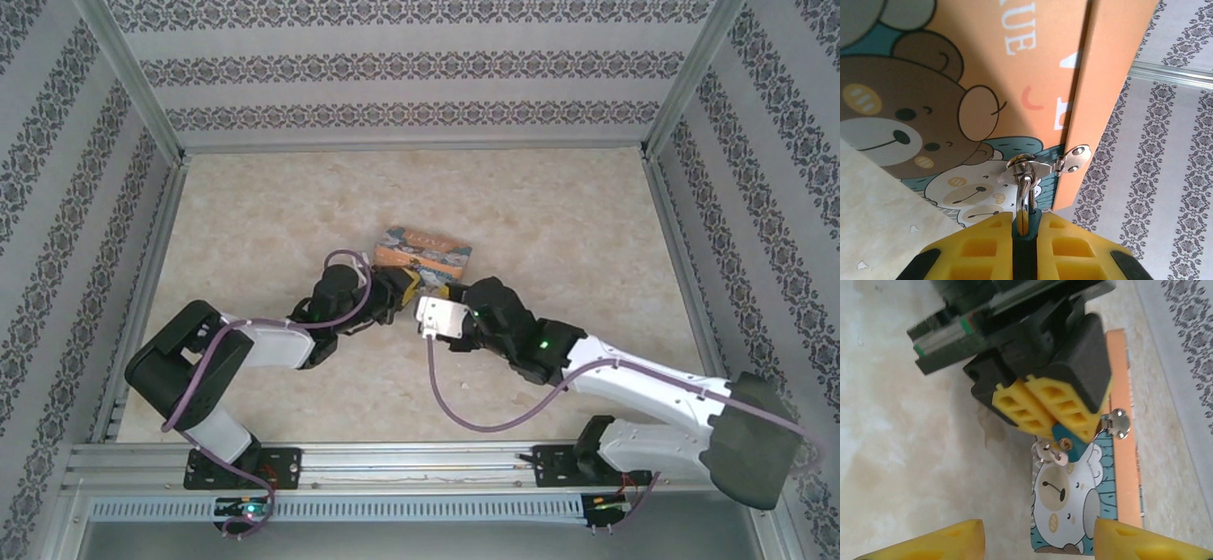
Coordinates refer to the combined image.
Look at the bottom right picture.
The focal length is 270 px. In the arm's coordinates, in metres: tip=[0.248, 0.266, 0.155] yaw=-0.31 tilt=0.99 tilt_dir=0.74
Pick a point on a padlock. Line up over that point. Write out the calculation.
Padlock: at (1063, 436)
Where the gripper would land: (924, 532)
Offset right in the image ≈ 0.036 m
Offset up in the image ≈ 0.050 m
Image right, in the arm's axes = (cos(yaw), sin(yaw)) = (cos(-0.31), sin(-0.31)) = (0.952, -0.305)
Image up, in the arm's axes = (-sin(yaw), cos(yaw)) = (0.305, 0.952)
Move = offset right × image right + offset up × image up = 0.036 × (0.952, -0.305) + 0.050 × (0.305, 0.952) = (0.050, 0.037) m
New position = tip + move = (0.248, 0.266) + (0.050, 0.037) = (0.298, 0.303) m
Length of the move = √(0.050² + 0.037²) = 0.062 m
Lined up before the move (within 0.02 m)? 0.062 ≥ 0.02, so no
